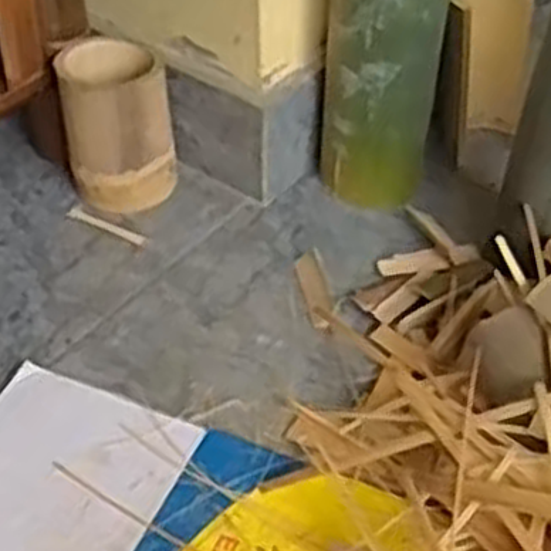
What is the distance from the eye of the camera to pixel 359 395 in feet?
2.451

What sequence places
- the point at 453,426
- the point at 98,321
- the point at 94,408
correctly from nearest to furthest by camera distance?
the point at 453,426 → the point at 94,408 → the point at 98,321

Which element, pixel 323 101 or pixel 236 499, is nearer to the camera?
pixel 236 499

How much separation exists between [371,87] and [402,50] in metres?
0.040

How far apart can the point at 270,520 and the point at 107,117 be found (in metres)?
0.351

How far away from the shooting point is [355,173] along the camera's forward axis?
0.896 metres

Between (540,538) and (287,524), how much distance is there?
0.161 meters

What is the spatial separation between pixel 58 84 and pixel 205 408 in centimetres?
30.7

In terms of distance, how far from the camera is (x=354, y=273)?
84.6cm

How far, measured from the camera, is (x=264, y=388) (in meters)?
0.761

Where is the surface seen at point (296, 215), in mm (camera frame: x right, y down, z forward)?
(18, -52, 902)

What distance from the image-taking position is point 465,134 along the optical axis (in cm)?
94.1

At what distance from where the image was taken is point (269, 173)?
35.25 inches

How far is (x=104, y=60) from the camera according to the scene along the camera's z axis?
0.868 meters

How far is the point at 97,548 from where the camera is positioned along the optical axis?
0.664 meters

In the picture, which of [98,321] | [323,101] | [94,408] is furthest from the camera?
[323,101]

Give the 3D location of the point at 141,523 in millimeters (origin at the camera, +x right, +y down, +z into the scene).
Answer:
(-85, 157, 677)

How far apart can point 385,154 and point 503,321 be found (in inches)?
8.92

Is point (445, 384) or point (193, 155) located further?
point (193, 155)

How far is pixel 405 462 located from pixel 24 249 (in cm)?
37.6

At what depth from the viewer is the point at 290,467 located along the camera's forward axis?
2.311 feet

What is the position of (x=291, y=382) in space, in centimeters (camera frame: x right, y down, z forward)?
(1.2, 7.7, 76.3)

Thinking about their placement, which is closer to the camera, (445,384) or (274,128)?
(445,384)
